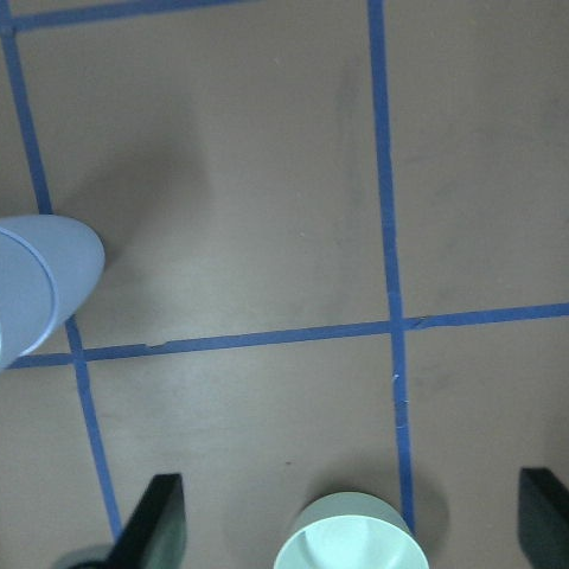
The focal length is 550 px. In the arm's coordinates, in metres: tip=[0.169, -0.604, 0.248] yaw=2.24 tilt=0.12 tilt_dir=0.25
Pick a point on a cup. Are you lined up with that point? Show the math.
Cup: at (8, 279)
Where the gripper would land: (341, 294)
Offset right in the picture ≈ -0.170 m
Offset up in the picture ≈ 0.039 m
Picture right, in the arm's axes = (cos(yaw), sin(yaw)) = (cos(2.24), sin(2.24)) = (-0.620, 0.784)
Picture up, in the arm's axes = (-sin(yaw), cos(yaw)) = (-0.784, -0.620)
Move = offset right · picture right + offset up · picture up = -0.170 · (-0.620, 0.784) + 0.039 · (-0.784, -0.620) = (0.075, -0.157) m
Goal = tip + move = (0.169, -0.604) + (0.075, -0.157) = (0.244, -0.761) m
Length of the move = √(0.075² + (-0.157)²) = 0.174 m
Lined up (within 0.02 m)? 0.174 ≥ 0.02, so no
